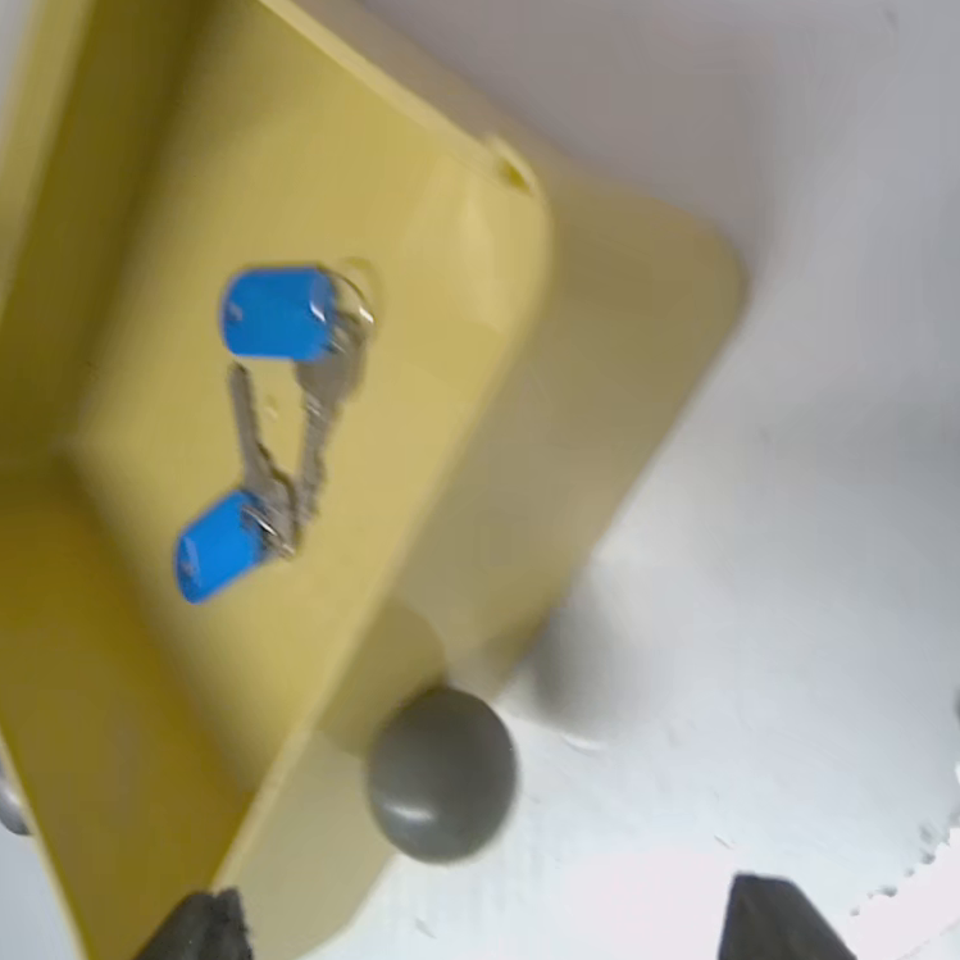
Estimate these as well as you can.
Could you check which is nearer to the camera, the dark round knob or the blue-tagged key at pixel (276, 304)?
The dark round knob.
The dark round knob width in mm?
About 25mm.
